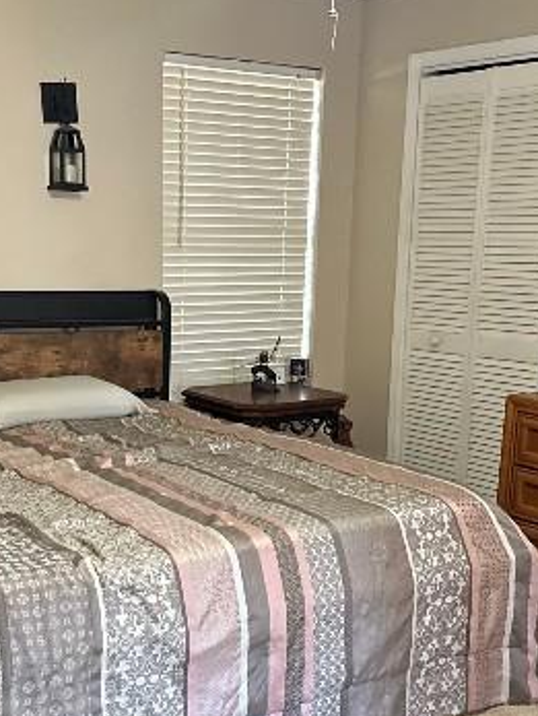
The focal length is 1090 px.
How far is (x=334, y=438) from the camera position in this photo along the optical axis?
15.7ft

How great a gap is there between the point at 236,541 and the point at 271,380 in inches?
91.4

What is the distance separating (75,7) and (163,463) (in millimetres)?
2110

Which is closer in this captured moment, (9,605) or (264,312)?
(9,605)

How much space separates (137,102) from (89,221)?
55 centimetres

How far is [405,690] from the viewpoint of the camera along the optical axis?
2920 millimetres

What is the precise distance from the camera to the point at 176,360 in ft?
16.3

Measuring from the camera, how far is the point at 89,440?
3.71m

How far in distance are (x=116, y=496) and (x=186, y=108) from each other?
2.39 meters

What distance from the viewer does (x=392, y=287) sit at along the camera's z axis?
5249mm

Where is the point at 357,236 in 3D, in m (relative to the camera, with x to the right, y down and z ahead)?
(0.43, -0.58, 5.42)

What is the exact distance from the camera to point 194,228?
4947 millimetres

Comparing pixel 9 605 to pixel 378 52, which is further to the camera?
pixel 378 52

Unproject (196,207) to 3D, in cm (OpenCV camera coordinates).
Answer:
(-33, -66, 494)

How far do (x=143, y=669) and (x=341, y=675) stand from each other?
593mm

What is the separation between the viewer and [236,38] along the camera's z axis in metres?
4.96

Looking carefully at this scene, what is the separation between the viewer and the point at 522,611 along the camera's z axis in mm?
3126

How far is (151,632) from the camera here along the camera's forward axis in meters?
2.43

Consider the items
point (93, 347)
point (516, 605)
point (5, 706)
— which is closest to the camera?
point (5, 706)

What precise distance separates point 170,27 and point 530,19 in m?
1.49

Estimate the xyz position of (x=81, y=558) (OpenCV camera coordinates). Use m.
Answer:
(-0.43, 0.46, 2.46)

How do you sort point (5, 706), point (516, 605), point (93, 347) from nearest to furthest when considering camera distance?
point (5, 706) → point (516, 605) → point (93, 347)
